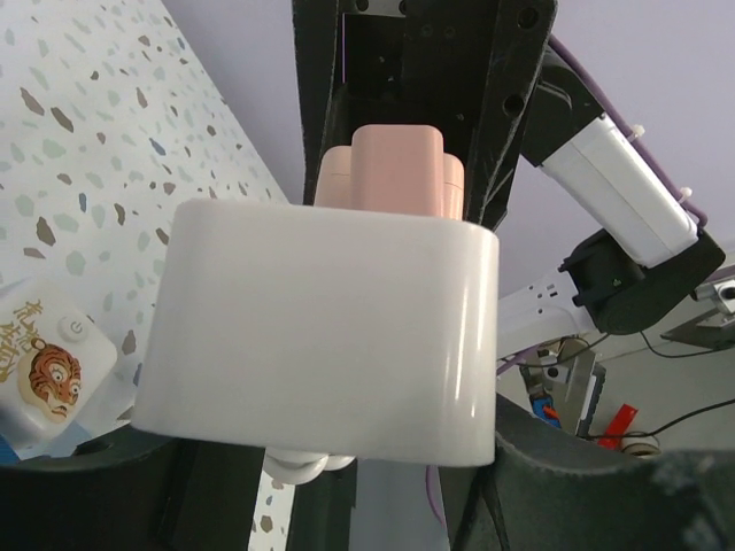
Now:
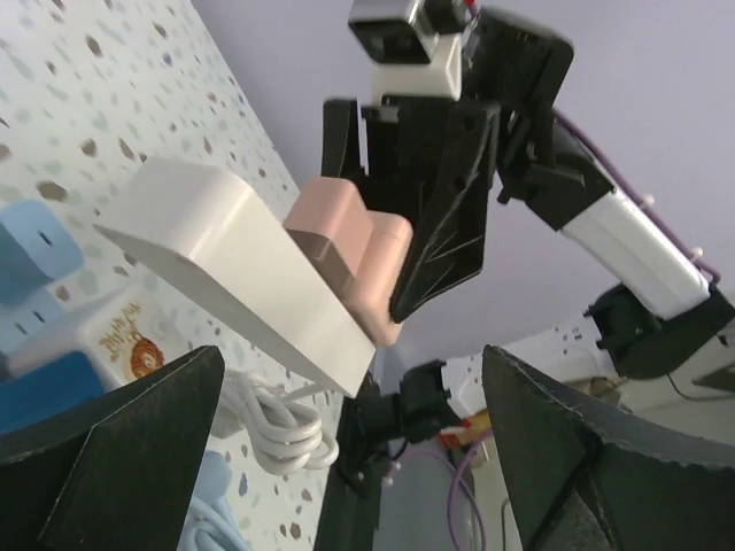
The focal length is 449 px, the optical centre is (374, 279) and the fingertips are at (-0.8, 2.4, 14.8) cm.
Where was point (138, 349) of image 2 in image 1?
[41, 360]
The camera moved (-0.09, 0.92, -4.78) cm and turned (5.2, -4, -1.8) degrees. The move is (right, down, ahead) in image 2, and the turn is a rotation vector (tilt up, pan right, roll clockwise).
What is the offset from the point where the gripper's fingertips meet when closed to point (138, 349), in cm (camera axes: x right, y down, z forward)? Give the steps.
In image 1: (41, 360)
Lens distortion: small
Corrected for the turn = (41, 360) rotated by (-5.2, 4, 1.8) degrees = (79, 388)
Disparity in x = 79 − 138 = -59 px
Pixels from centre = 79 − 374 = -295 px
Depth = (focal length × move right − pixels from centre × move ahead) ÷ disparity = (449 × (-0.09) − (-295) × (-4.78)) ÷ (-59) = (-40.41 − 1410.1) ÷ (-59) = -1450.51 ÷ (-59) = 24.6 cm
Right of the camera ≈ -13.1 cm
Down from the camera ≈ 3.9 cm
Offset = (right, down, depth) − fingertips = (-13.1, 3.9, 24.6) − (-0.8, 2.4, 14.8) = (-12.3, 1.5, 9.8) cm
If I closed now, would that point be between the fingertips? no
